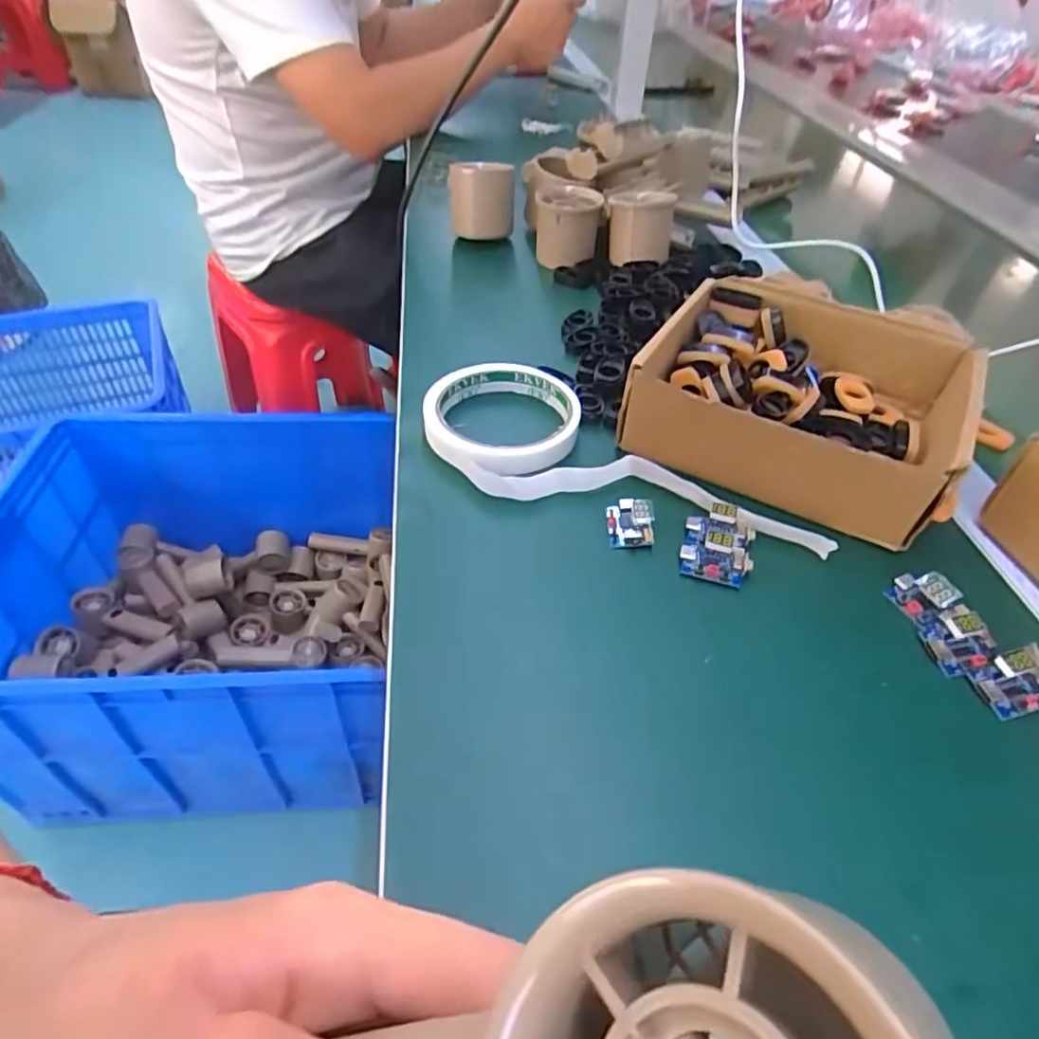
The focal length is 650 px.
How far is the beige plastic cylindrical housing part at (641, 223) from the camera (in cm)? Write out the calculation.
Edges: (641, 190), (641, 262)
Actual span ≈ 6.2 cm
Apparent span = 262 − 190 = 72 px
Distance from the camera = focal length × actual span ÷ apparent span = 650 × 6.2 ÷ 72 = 56.0 cm
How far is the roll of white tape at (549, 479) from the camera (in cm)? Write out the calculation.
Edges: (454, 468), (836, 541)
Actual span ≈ 22.3 cm
Apparent span = √((836 − 454)² + (541 − 468)²) = 389 px
Distance from the camera = focal length × actual span ÷ apparent span = 650 × 22.3 ÷ 389 = 37.3 cm
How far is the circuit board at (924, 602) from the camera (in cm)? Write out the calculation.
Edges: (886, 593), (962, 599)
Actual span ≈ 3.6 cm
Apparent span = √((962 − 886)² + (599 − 593)²) = 76 px
Distance from the camera = focal length × actual span ÷ apparent span = 650 × 3.6 ÷ 76 = 30.8 cm
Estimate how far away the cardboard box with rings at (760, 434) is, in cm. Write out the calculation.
Edges: (648, 341), (972, 461)
Actual span ≈ 20.5 cm
Apparent span = √((972 − 648)² + (461 − 341)²) = 346 px
Distance from the camera = focal length × actual span ÷ apparent span = 650 × 20.5 ÷ 346 = 38.5 cm
